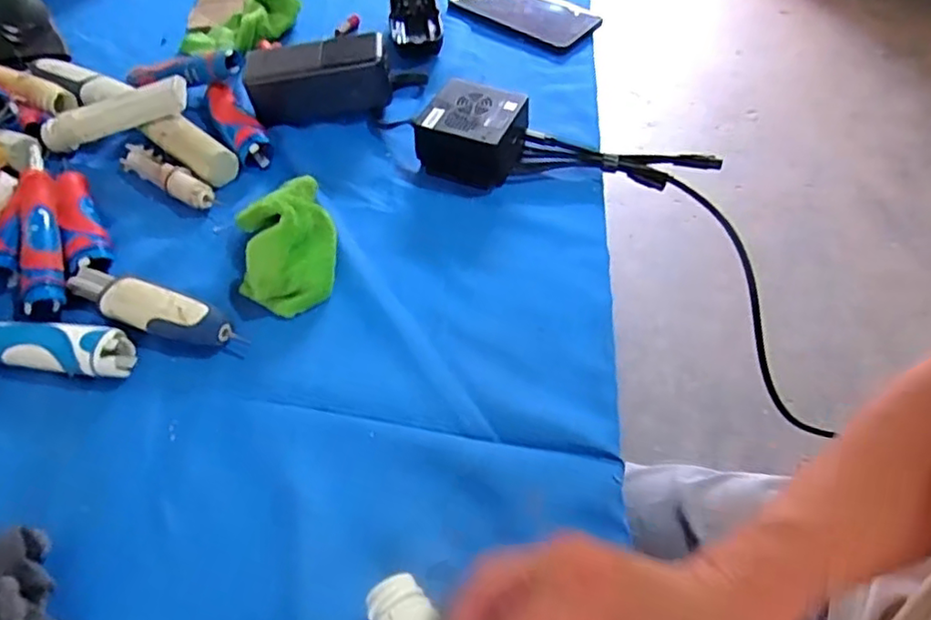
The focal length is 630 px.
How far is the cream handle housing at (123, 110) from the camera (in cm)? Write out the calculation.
Opposite edges: (41, 141), (187, 91)
Actual span ≈ 13.7 cm
Span in pixels = √((187 − 41)² + (141 − 91)²) = 154 px
Distance from the camera = focal length × actual span / span in pixels = 630 × 13.7 / 154 = 56.0 cm
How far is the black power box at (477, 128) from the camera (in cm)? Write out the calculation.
Opposite edges: (413, 120), (524, 148)
Actual span ≈ 9.7 cm
Span in pixels = √((524 − 413)² + (148 − 120)²) = 114 px
Distance from the camera = focal length × actual span / span in pixels = 630 × 9.7 / 114 = 53.6 cm
